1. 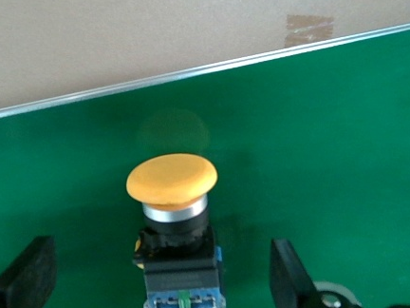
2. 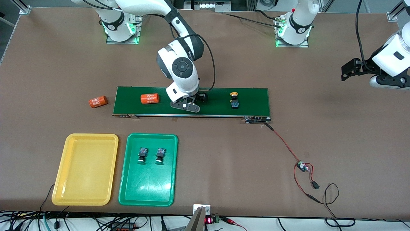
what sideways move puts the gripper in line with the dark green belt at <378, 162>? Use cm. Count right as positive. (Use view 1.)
+10.0
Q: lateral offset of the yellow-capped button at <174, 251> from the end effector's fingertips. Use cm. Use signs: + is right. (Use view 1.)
+0.4
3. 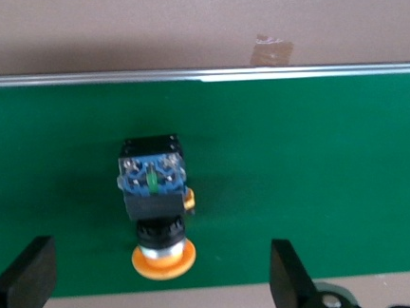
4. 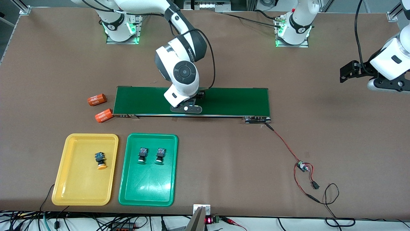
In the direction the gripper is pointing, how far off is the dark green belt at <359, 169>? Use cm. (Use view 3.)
6.9
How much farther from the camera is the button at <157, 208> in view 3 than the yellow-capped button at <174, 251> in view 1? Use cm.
3.8
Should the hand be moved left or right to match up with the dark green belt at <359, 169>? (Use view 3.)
right
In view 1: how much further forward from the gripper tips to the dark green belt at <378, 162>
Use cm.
1.2
